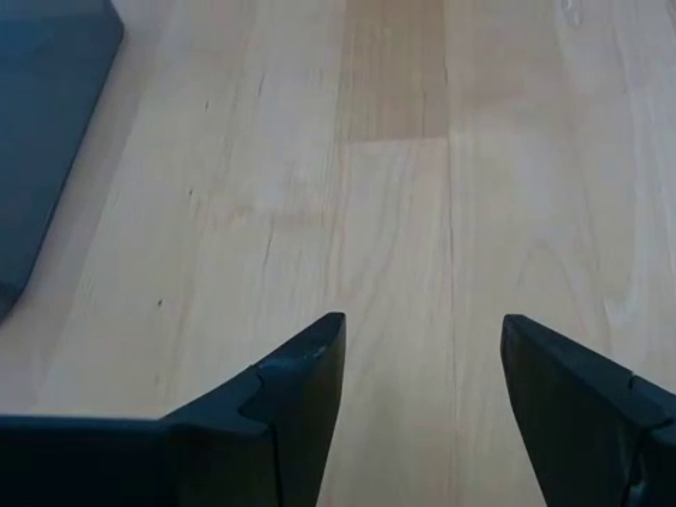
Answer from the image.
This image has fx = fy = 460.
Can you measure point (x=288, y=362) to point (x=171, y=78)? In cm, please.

18.8 centimeters

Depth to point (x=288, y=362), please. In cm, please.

8.0 centimeters

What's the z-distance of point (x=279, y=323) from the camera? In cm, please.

15.7 centimeters

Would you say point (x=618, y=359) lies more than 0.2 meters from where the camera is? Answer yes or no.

no

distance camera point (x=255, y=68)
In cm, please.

21.5 centimeters

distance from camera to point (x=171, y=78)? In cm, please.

22.2 centimeters

